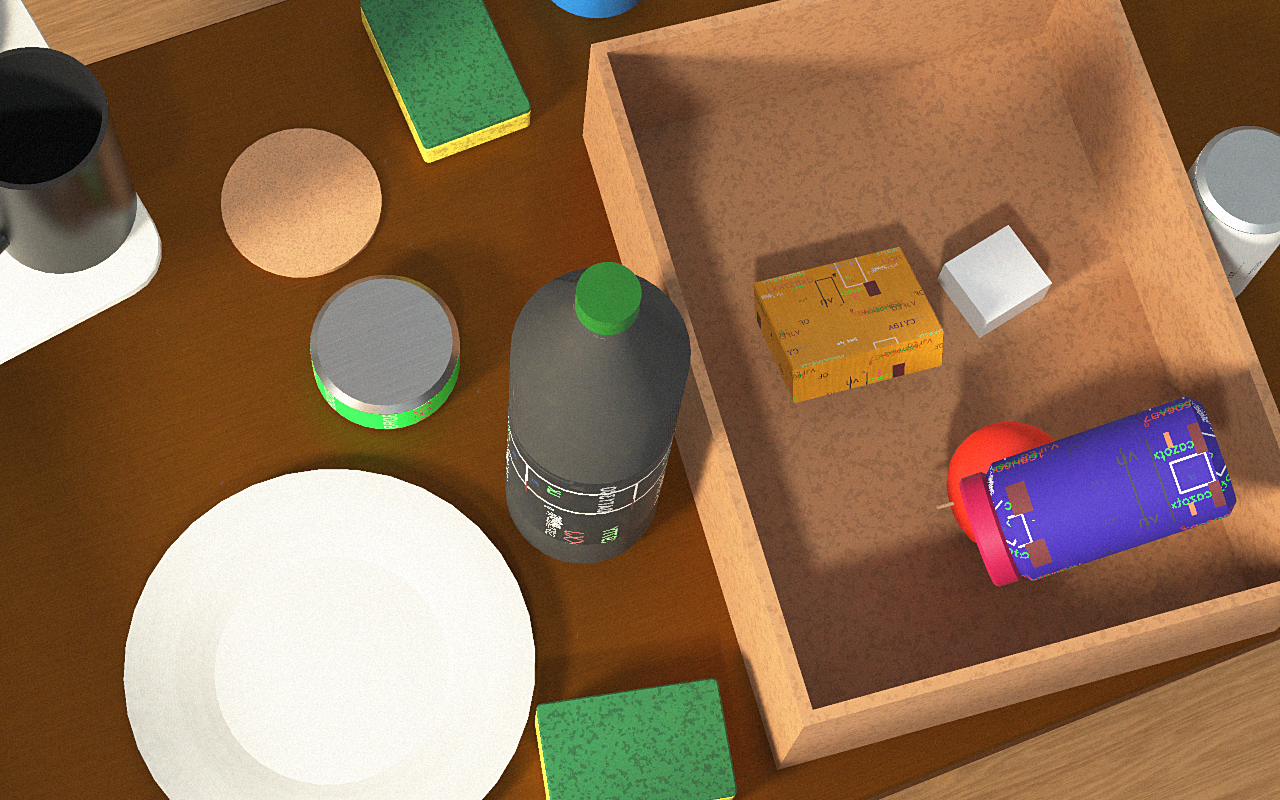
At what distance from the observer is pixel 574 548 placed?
138.9 centimetres

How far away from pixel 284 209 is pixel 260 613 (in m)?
0.245

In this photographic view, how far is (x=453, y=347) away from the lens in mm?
1419

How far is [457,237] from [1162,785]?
86.7cm

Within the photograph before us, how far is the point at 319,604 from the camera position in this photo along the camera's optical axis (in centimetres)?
139.7

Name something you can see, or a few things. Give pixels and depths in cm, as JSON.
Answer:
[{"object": "can", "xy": [385, 351], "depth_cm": 141.5}, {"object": "coaster", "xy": [301, 202], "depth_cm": 147.5}]

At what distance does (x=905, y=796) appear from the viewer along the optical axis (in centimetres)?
201.0

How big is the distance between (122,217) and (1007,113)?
545 mm

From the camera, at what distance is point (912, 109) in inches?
59.85

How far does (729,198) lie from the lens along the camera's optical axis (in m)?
1.494

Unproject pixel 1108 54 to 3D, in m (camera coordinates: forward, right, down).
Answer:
(1.439, 0.271, -0.200)

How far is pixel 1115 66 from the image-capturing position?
1.433 meters

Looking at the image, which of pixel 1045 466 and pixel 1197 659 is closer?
pixel 1045 466

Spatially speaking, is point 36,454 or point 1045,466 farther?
point 36,454

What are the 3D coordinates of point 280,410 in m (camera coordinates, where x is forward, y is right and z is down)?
(1.436, -0.207, 0.006)

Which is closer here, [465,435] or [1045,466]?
[1045,466]

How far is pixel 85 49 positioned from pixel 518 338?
1099 millimetres

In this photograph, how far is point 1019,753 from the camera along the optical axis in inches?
79.80
